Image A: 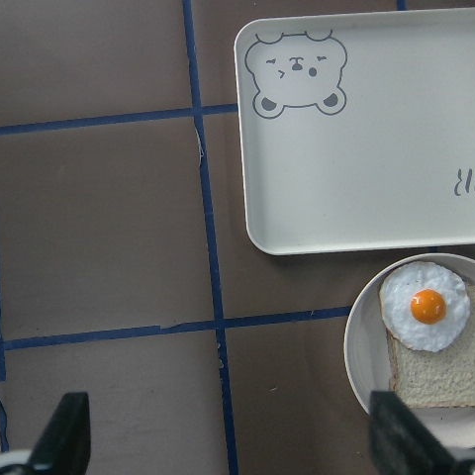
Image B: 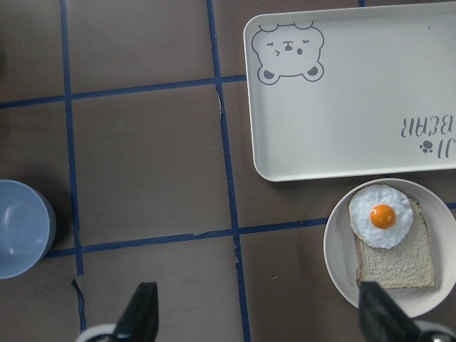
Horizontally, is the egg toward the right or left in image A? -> right
